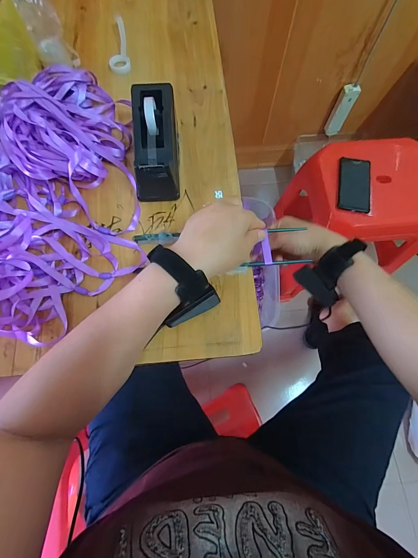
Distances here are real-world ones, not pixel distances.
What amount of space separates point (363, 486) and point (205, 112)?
64.7cm

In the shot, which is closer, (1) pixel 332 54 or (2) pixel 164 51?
(2) pixel 164 51

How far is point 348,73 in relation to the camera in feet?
3.018

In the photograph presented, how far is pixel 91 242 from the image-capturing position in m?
0.377

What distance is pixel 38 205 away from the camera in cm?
37.7

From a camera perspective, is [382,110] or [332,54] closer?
[332,54]

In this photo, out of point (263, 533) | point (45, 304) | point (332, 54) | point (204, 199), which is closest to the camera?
point (263, 533)

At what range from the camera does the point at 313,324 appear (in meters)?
1.043

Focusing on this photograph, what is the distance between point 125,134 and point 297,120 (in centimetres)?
88.9

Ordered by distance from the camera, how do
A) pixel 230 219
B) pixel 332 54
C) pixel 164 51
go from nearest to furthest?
pixel 230 219 → pixel 164 51 → pixel 332 54

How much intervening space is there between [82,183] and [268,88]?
2.688 feet

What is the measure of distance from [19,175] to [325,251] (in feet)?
1.485

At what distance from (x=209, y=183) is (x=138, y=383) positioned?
338 millimetres

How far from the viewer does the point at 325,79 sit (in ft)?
3.060

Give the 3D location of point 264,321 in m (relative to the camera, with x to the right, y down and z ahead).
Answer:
(0.200, 0.154, 0.999)

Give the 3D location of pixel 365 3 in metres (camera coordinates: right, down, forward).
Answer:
(0.419, -0.739, 0.741)

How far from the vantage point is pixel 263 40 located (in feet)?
2.622

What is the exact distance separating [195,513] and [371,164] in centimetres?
80.9

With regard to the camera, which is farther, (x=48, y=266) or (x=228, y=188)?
(x=228, y=188)

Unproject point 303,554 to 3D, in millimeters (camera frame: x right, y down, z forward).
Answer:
(69, 203, 204)

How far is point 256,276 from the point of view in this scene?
3.266 ft

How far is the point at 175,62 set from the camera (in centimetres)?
49.2

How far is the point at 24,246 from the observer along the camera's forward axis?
0.343 meters
